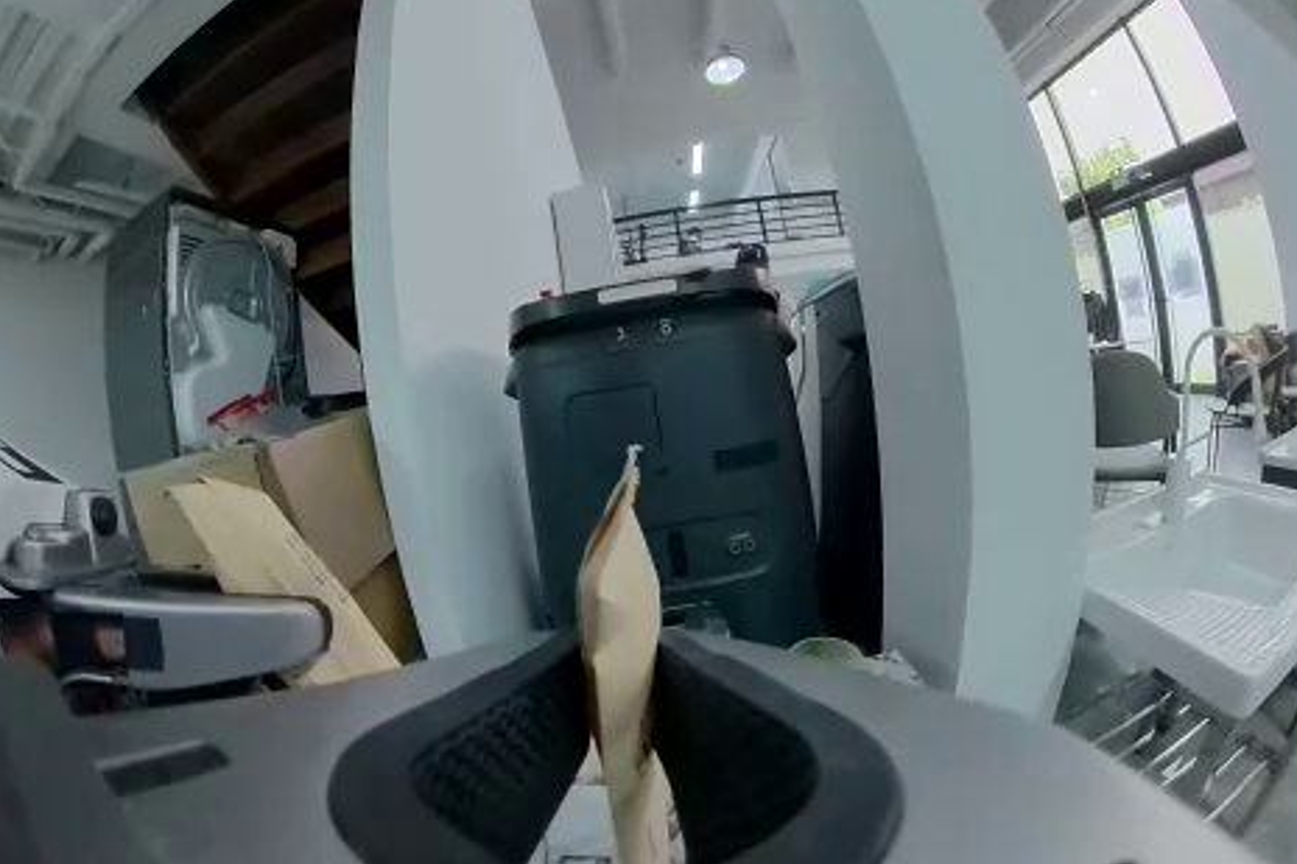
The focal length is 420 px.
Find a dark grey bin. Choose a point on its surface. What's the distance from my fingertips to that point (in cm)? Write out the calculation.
Where the fingertips would meet: at (597, 615), depth ≈ 10.7 cm
Dark grey bin: at (658, 443), depth ≈ 72.2 cm
Forward = object depth - fingertip depth = 72.2 - 10.7 = 61.5 cm
Right of the fingertips ≈ 6.7 cm
Down from the fingertips ≈ -0.8 cm
Straight-line distance = sqrt(forward^2 + right^2 + down^2) = sqrt(61.5^2 + 6.7^2 + (-0.8)^2) = 61.9 cm
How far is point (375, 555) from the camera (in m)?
0.67
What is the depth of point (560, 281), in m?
1.90
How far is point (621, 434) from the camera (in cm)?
72.7
